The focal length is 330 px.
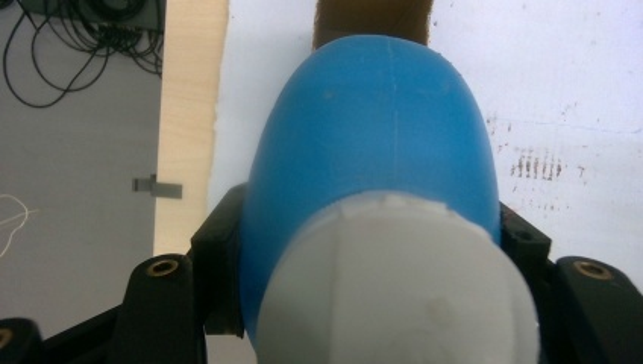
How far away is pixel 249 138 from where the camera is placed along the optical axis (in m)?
0.460

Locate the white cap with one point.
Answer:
[393,288]

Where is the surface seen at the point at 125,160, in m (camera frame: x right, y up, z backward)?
(-0.663, 0.075, -1.101)

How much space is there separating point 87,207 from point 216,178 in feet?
3.043

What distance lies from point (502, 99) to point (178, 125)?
1.502 ft

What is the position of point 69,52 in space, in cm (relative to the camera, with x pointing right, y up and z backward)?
(-82.0, 42.2, -105.7)

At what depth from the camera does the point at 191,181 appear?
0.479 meters

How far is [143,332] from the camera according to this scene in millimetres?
62

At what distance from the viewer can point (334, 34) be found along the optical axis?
0.949 feet

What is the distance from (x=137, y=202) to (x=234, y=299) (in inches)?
47.01

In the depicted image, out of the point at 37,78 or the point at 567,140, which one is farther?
the point at 37,78

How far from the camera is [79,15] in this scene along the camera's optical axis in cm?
102.1

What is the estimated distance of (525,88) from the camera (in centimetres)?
45.3

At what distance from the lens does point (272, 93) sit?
453 mm

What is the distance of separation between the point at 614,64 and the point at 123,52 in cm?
123.7

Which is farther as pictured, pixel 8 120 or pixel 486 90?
pixel 8 120

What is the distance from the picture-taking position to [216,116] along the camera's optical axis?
46.0cm

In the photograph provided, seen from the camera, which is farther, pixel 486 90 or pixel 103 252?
pixel 103 252
